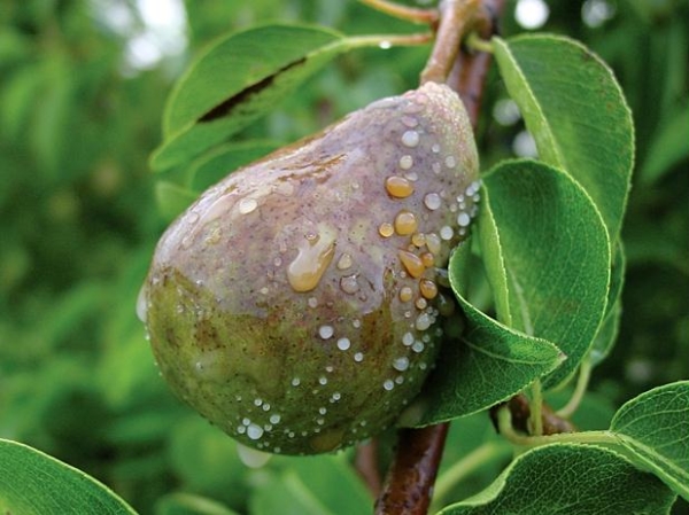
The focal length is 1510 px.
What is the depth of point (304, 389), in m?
0.25
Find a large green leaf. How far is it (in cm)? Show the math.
Pixel: (244, 83)
Endpoints: (152, 158), (381, 37)
Size in the image = √((381 - 152)² + (158 - 37)²) = 259 px
True size ≈ 5.5 cm
Depth = focal length · true size / size in the image = 1510 · 5.5 / 259 = 32.1 cm
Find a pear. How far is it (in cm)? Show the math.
Pixel: (318, 275)
Endpoints: (208, 416), (459, 100)
Size in the image = √((459 - 208)² + (416 - 100)²) = 404 px
True size ≈ 6.8 cm
Depth = focal length · true size / size in the image = 1510 · 6.8 / 404 = 25.4 cm
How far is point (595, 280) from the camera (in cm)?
26.4
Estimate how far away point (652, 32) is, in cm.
48.2
